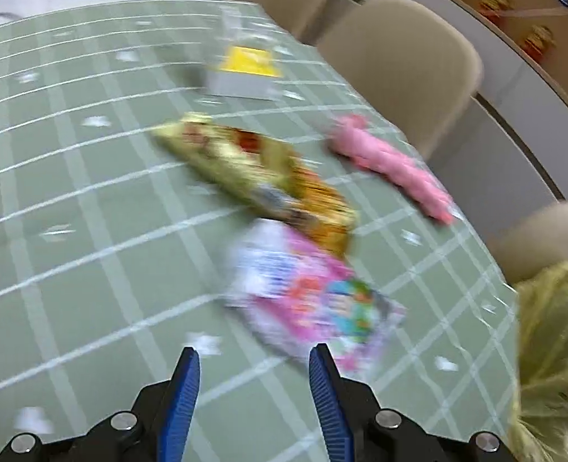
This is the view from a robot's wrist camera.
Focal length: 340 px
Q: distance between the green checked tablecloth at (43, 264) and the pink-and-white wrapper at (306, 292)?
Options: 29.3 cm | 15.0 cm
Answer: 15.0 cm
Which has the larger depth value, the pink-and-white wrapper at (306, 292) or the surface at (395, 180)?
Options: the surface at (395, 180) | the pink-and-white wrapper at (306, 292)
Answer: the surface at (395, 180)
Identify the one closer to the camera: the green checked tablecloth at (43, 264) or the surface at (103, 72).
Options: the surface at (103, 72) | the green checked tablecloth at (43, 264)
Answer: the green checked tablecloth at (43, 264)
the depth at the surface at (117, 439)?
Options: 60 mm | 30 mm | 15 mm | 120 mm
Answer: 60 mm
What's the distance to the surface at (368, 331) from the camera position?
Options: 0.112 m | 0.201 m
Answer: 0.201 m
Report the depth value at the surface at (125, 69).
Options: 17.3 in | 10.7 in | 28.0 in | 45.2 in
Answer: 10.7 in
